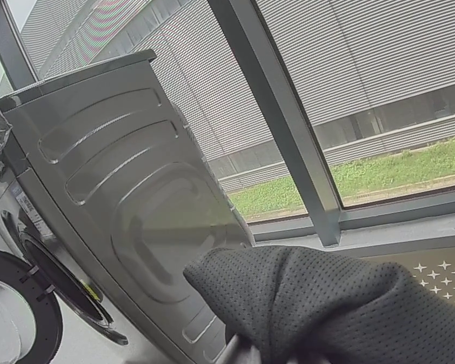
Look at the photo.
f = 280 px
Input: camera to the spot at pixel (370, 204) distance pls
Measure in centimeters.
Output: 100.0
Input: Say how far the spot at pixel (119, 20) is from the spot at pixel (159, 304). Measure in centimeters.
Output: 114.0
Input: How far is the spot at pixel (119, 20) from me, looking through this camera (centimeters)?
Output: 108.8
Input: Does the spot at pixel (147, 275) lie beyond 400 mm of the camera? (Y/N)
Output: Y.
